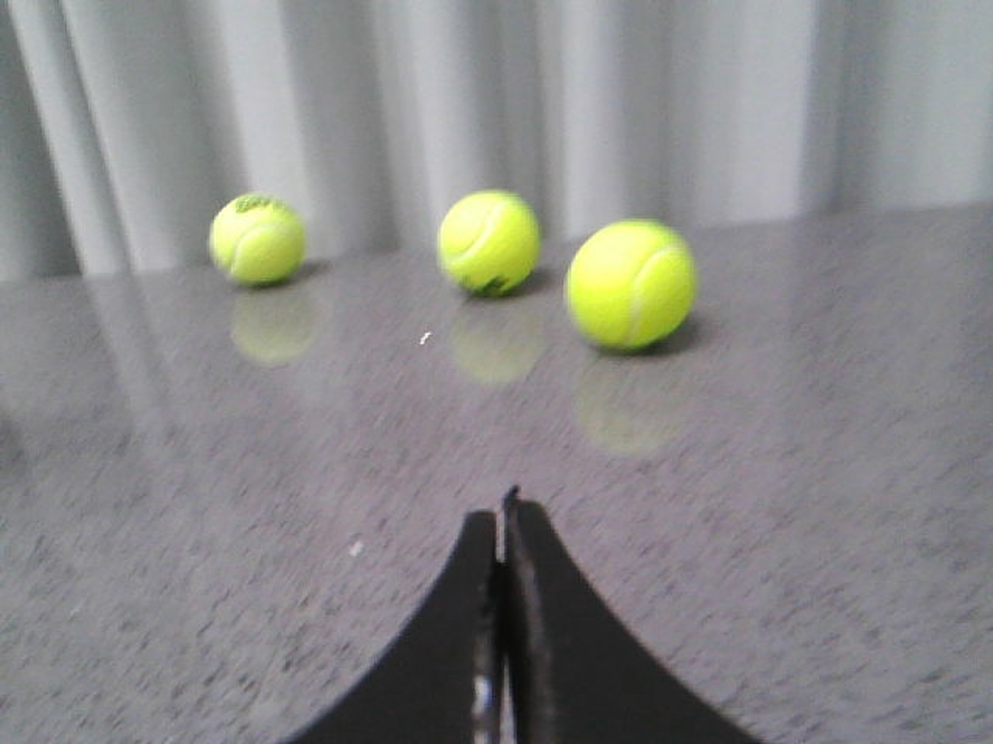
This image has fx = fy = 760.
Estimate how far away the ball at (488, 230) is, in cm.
50.4
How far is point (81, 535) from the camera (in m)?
0.306
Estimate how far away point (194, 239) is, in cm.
67.8
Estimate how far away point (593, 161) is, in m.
0.617
